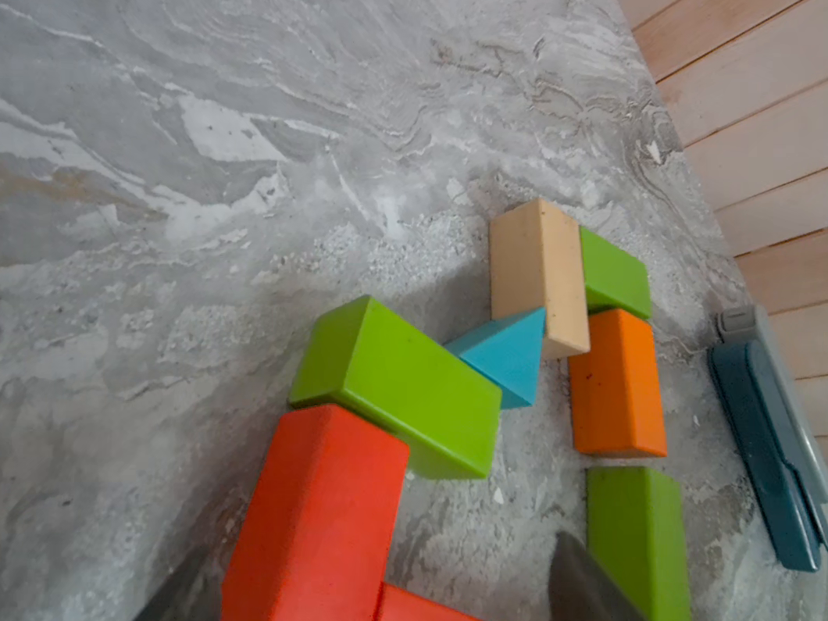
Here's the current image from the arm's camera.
Query: Side offset from my fingertips to the dark teal flat case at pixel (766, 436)? Measure in mm.
Result: right: 250 mm
Query: What's the along-axis gap between the gripper tips and the dark teal flat case? Measure in mm.
Result: roughly 195 mm
Query: does the tool need to go right to center on the red bricks
Reply YES or NO.
Result: NO
